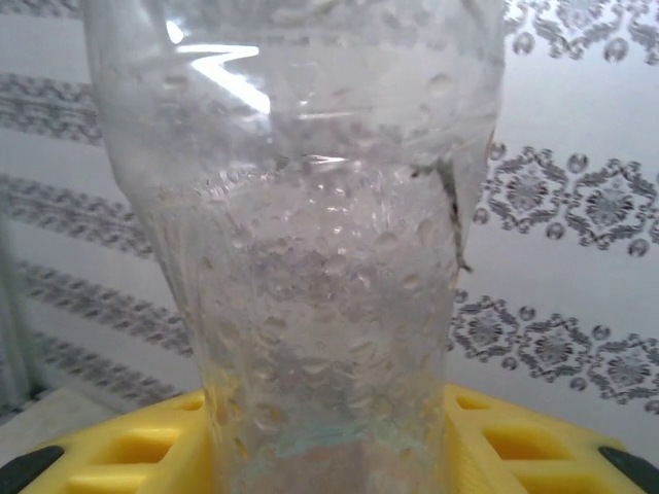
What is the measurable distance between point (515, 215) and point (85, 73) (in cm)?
48.1

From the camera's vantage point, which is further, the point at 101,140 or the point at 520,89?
the point at 101,140

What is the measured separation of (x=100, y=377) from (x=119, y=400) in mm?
50

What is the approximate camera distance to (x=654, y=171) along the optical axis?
0.29 meters

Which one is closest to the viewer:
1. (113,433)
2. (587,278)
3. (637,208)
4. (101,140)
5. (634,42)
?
(113,433)

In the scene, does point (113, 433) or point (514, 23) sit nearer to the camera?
point (113, 433)

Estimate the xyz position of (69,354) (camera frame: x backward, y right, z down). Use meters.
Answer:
(-0.663, -0.430, 0.171)

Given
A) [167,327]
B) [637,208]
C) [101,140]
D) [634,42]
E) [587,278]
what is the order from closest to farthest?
[634,42] < [637,208] < [587,278] < [101,140] < [167,327]

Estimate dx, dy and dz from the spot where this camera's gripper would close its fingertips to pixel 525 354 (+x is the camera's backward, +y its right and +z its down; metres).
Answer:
(-0.280, 0.181, 0.061)

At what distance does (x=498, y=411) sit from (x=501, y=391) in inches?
14.32

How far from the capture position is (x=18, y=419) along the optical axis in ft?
2.08

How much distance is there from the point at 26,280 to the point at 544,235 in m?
0.73

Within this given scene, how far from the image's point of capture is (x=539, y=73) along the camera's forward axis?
11.77 inches

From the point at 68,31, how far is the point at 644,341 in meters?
0.65

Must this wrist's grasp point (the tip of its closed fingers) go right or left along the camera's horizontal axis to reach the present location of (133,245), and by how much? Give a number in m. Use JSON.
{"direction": "left", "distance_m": 0.254}

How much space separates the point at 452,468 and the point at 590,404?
1.240ft

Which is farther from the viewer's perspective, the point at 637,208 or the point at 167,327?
the point at 167,327

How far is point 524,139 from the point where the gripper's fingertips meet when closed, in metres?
0.30

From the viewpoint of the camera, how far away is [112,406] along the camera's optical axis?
0.67 meters

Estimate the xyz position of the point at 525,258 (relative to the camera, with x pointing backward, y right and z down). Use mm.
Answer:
(-346, 168, 6)

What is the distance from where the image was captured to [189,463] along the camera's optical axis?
0.205 feet

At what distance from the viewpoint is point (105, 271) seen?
0.56 metres

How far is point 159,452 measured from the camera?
0.234 ft

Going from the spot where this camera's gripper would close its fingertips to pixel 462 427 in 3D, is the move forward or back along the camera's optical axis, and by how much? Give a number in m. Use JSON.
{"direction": "back", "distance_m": 0.023}

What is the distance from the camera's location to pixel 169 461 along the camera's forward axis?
0.06 metres

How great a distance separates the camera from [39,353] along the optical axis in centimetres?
69.5

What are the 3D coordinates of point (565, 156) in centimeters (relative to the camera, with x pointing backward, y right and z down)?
(-31.0, 18.2, -7.3)
